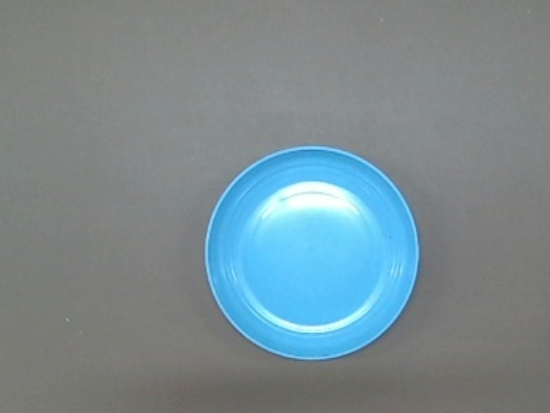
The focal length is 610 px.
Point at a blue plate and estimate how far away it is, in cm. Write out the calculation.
Location: (311, 243)
Endpoints: (207, 253), (418, 253)
Apparent size = 418 - 207 = 211 px
Physical size ≈ 19.5 cm
Depth = focal length × physical size / apparent size = 610 × 19.5 / 211 = 56.4 cm
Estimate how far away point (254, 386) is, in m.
0.60
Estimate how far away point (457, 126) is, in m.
0.58
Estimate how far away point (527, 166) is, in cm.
57.9
